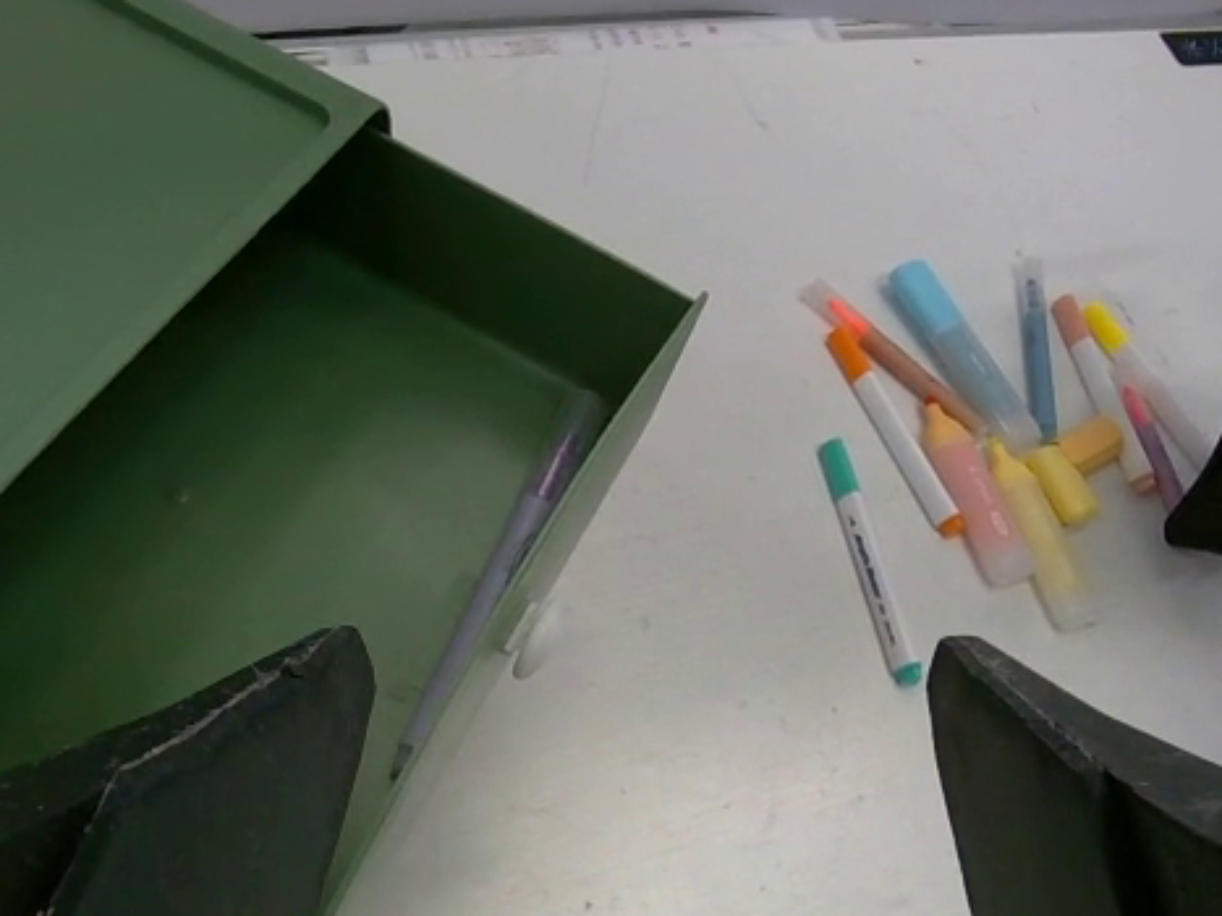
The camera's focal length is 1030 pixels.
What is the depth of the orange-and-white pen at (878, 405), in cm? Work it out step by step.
True size ≈ 12.1 cm
Endpoints: (835, 331), (954, 534)
Apparent size = √((954 - 835)² + (534 - 331)²) = 235 px
Depth = focal length · true size / apparent size = 1030 · 12.1 / 235 = 53.0 cm
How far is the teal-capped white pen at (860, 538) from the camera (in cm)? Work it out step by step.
True size ≈ 12.1 cm
Endpoints: (828, 444), (910, 684)
Apparent size = √((910 - 828)² + (684 - 444)²) = 254 px
Depth = focal length · true size / apparent size = 1030 · 12.1 / 254 = 49.1 cm
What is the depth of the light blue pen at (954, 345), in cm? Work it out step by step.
True size ≈ 11.7 cm
Endpoints: (901, 267), (1027, 450)
Apparent size = √((1027 - 901)² + (450 - 267)²) = 222 px
Depth = focal length · true size / apparent size = 1030 · 11.7 / 222 = 54.3 cm
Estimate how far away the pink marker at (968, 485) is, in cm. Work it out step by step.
True size ≈ 10.0 cm
Endpoints: (927, 403), (1017, 583)
Apparent size = √((1017 - 927)² + (583 - 403)²) = 201 px
Depth = focal length · true size / apparent size = 1030 · 10.0 / 201 = 51.2 cm
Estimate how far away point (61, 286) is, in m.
0.215
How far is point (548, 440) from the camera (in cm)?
29.9
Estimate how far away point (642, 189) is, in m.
0.552
